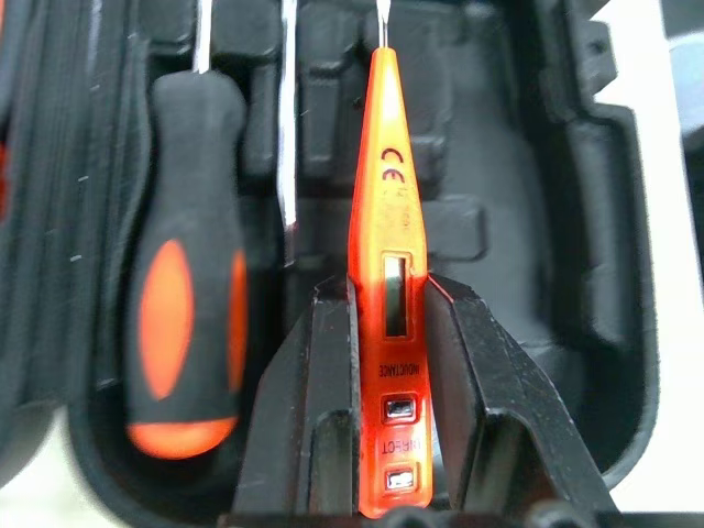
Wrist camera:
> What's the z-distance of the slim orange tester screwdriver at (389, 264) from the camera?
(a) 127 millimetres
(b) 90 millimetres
(b) 90 millimetres
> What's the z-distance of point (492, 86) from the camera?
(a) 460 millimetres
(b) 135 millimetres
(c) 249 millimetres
(b) 135 millimetres
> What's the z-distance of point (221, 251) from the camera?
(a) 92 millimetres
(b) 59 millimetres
(a) 92 millimetres
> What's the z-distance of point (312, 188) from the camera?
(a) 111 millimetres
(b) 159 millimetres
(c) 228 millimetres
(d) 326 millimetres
(a) 111 millimetres
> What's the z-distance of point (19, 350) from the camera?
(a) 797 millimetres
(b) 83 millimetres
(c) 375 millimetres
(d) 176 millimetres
(b) 83 millimetres
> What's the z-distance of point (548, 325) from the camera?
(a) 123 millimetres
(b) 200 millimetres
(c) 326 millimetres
(a) 123 millimetres
